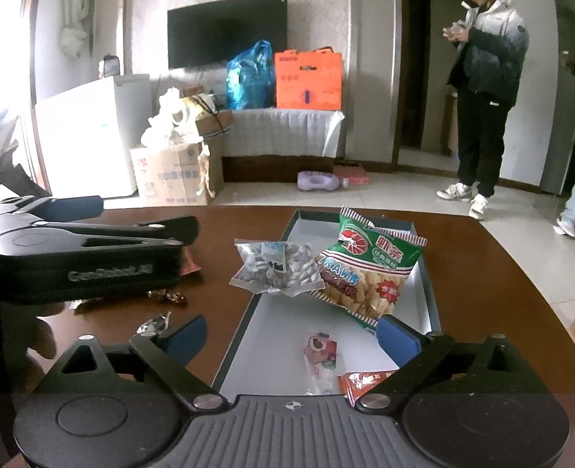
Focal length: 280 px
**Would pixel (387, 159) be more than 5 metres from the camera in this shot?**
no

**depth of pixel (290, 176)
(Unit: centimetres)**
198.2 centimetres

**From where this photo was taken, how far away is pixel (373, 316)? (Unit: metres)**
0.249 metres

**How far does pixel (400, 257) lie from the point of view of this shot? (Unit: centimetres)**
27.4 centimetres

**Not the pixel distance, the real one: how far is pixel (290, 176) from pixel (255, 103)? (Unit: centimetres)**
57.4 centimetres

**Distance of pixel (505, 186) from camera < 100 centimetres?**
no

